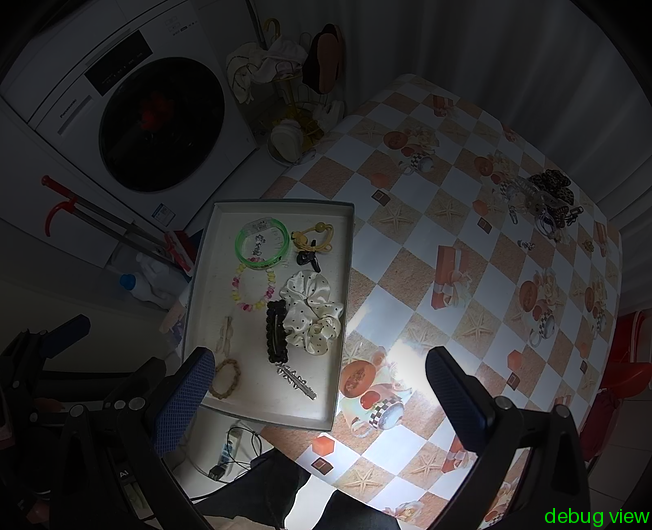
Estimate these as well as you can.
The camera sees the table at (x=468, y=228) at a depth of 33.4 centimeters.
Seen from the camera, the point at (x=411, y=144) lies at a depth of 38.1 centimeters.
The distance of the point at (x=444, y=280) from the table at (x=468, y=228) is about 10.0 centimeters.
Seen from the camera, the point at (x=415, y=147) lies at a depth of 37.9 centimeters.
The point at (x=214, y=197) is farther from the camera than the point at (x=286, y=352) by 75.6 centimeters.
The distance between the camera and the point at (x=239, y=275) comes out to 33.6 centimeters.
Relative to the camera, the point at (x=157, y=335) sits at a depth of 81.3 centimeters.
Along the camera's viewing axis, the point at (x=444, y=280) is 31.9 centimeters out.
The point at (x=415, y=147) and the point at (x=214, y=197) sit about 95.7 centimeters from each other.
